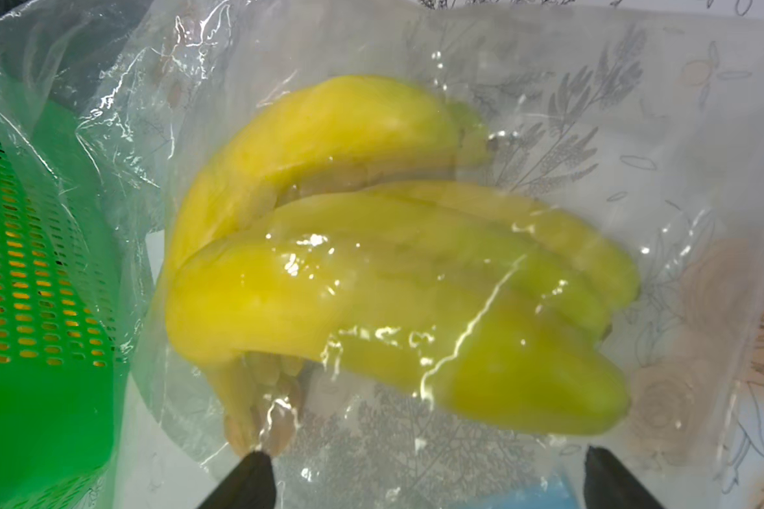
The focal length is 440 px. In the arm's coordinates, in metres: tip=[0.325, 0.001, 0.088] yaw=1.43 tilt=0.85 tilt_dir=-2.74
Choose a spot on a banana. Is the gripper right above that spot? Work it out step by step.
Banana: at (353, 305)
Going straight down, the gripper lands at: (532, 420)
Gap right in the picture: about -0.026 m
Gap up in the picture: about 0.036 m
Picture right, in the arm's axes = (cos(yaw), sin(yaw)) = (cos(1.43), sin(1.43)) = (0.140, 0.990)
Picture up, in the arm's axes = (-sin(yaw), cos(yaw)) = (-0.990, 0.140)
Move = gap right * picture right + gap up * picture up = -0.026 * (0.140, 0.990) + 0.036 * (-0.990, 0.140) = (-0.039, -0.021) m
New position = tip + move = (0.325, 0.001) + (-0.039, -0.021) = (0.286, -0.020) m
Distance to move = sqrt((-0.039)^2 + (-0.021)^2) = 0.044 m
Lined up (within 0.02 m)? 0.044 >= 0.02, so no
